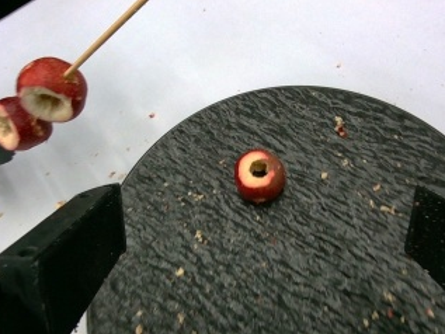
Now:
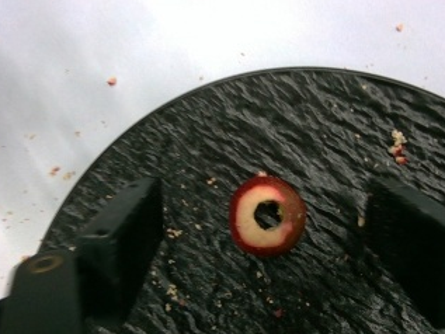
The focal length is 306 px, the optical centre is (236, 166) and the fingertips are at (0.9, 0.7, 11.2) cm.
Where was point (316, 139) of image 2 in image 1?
[288, 129]
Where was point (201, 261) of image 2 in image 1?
[217, 213]
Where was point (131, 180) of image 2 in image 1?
[165, 168]
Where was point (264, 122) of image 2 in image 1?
[254, 122]
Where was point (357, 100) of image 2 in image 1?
[310, 102]
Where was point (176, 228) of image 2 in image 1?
[199, 193]
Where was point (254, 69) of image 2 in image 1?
[245, 91]
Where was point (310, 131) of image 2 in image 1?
[284, 124]
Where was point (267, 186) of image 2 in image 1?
[257, 152]
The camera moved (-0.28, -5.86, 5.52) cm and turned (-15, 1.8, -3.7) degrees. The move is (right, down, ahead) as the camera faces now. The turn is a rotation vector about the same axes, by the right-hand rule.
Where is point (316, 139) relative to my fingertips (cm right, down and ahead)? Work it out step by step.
Match in image 1: (288, 129)
Lens distortion: small
Without the rotation = (288, 129) rotated by (15, -1.8, 3.7) degrees = (286, 47)
Disparity in y = 47 - 139 = -92 px
Pixels from centre = 47 - 166 = -119 px
Depth = (focal length · move down - pixels from centre · move ahead) / disparity = (306 · (-5.86) - (-119) · 5.52) / (-92) = (-1793.16 - (-656.88)) / (-92) = -1136.28 / (-92) = 12.4 cm
Right of the camera = (x - centre x) · depth / focal length = (316 - 236) · 12.4 / 306 = 3.2 cm
Down from the camera = (y - centre y) · depth / focal length = (139 - 166) · 12.4 / 306 = -1.1 cm
From the fingertips = (right, down, depth) - fingertips = (3.2, -1.1, 12.4) - (0.9, 0.7, 11.2) = (2.3, -1.8, 1.2) cm
If I closed now, would that point be between the fingertips? no
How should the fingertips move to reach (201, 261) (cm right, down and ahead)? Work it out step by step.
Match in image 1: (217, 213)
Lens distortion: small
Without the rotation = (217, 213) rotated by (15, -1.8, 3.7) degrees = (207, 131)
Disparity in y = 131 - 261 = -130 px
Pixels from centre = 131 - 166 = -35 px
Depth = (focal length · move down - pixels from centre · move ahead) / disparity = (306 · (-5.86) - (-35) · 5.52) / (-130) = (-1793.16 - (-193.2)) / (-130) = -1599.96 / (-130) = 12.3 cm
Right of the camera = (x - centre x) · depth / focal length = (201 - 236) · 12.3 / 306 = -1.4 cm
Down from the camera = (y - centre y) · depth / focal length = (261 - 166) · 12.3 / 306 = 3.8 cm
From the fingertips = (right, down, depth) - fingertips = (-1.4, 3.8, 12.3) - (0.9, 0.7, 11.2) = (-2.3, 3.1, 1.1) cm
If I closed now, would that point be between the fingertips? no
